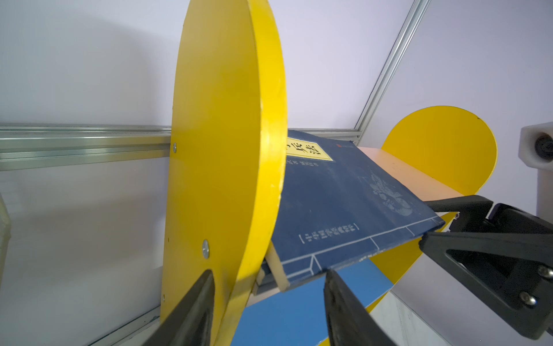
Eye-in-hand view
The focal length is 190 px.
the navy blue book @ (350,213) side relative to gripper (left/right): right
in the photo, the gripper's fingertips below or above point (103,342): above
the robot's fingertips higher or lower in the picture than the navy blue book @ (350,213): lower
